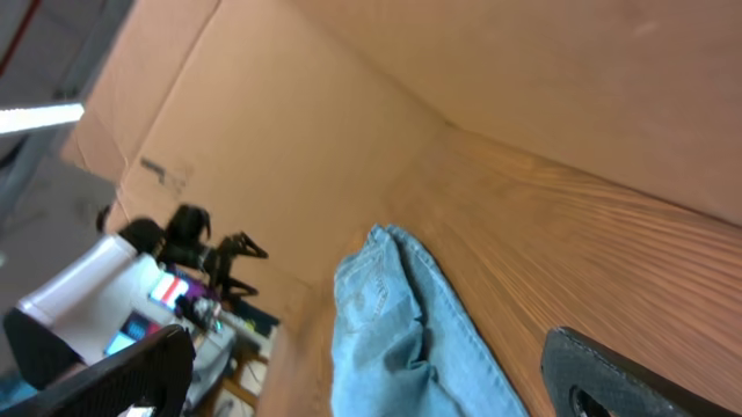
For alignment with the denim @ x=413, y=360, what lateral step should the arm take? A rough figure will do.
Answer:
0.06m right
Given the gripper's current pointing direction, how far ahead of the fingertips is the denim @ x=413, y=360? A rough figure will do.
Answer:
0.28m
